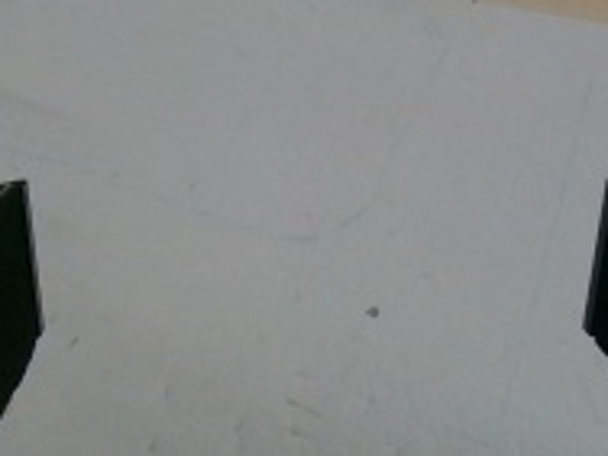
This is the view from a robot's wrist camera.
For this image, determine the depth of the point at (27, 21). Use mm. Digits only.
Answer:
399
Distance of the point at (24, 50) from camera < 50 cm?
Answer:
Yes.
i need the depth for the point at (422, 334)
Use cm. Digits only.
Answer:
25.6
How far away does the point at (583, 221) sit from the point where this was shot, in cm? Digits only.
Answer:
28.8
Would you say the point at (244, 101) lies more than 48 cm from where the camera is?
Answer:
No.
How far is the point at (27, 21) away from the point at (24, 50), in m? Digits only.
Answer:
0.031
